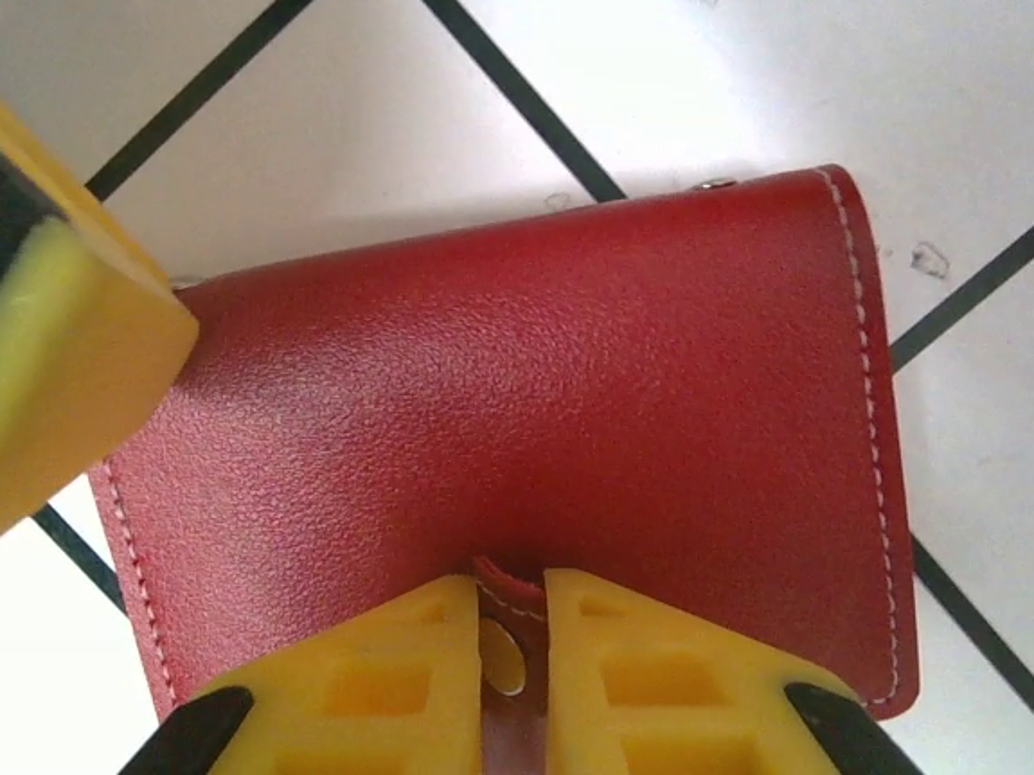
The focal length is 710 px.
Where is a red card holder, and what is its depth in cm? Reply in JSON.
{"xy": [635, 392], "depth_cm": 9.0}
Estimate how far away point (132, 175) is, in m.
0.107
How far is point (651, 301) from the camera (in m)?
0.089
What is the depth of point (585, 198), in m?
0.106
